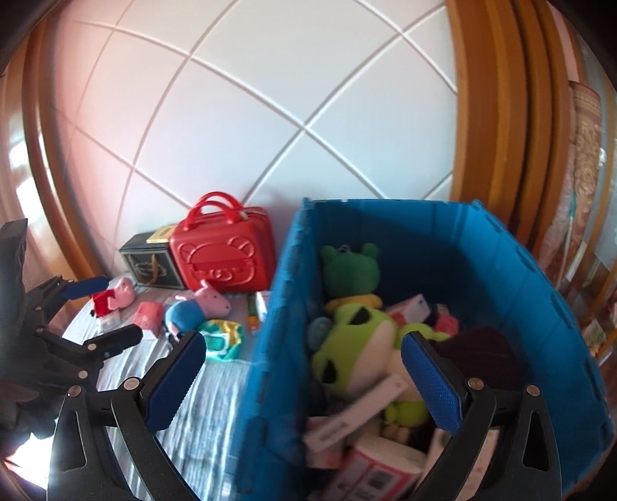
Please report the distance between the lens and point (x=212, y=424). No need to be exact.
Approx. 15 inches
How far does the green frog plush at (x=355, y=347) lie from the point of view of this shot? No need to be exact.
Approx. 11 inches
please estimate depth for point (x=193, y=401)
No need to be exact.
Approx. 17 inches
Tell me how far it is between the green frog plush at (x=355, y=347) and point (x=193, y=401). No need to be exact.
Approx. 16 inches
